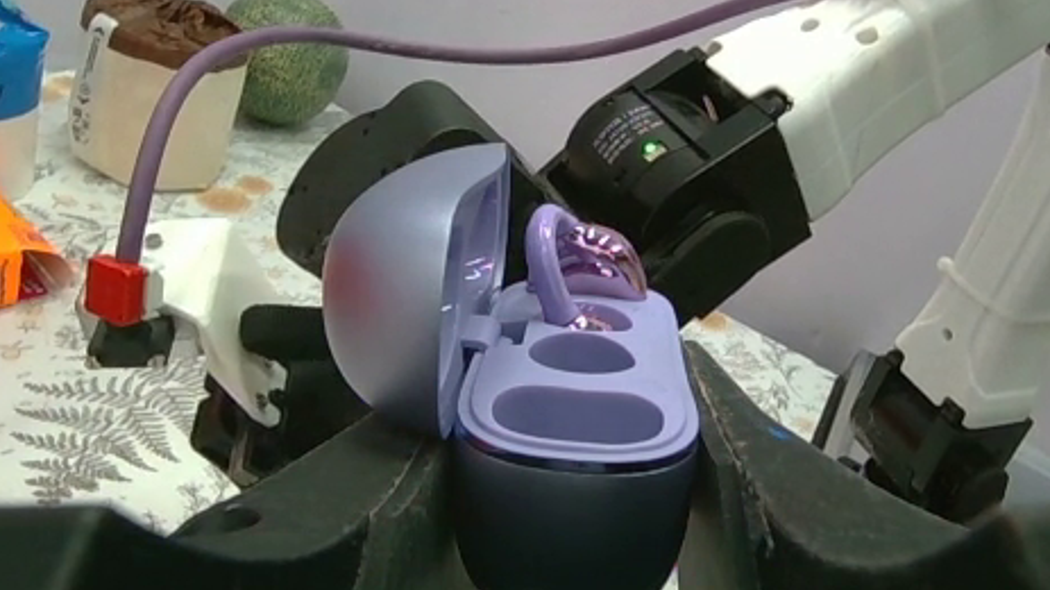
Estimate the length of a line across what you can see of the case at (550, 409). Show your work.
True size ≈ 5.6 cm
Opposite edges: (399, 171), (661, 583)
Size in the image = √((661 - 399)² + (583 - 171)²) = 488 px
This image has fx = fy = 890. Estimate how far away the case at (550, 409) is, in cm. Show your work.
Distance = focal length × true size / size in the image = 890 × 5.6 / 488 = 10.2 cm
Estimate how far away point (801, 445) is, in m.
0.096
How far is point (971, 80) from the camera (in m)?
0.329
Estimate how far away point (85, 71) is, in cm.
61.8
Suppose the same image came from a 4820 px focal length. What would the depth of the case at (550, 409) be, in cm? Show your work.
Distance = focal length × true size / size in the image = 4820 × 5.6 / 488 = 55.3 cm
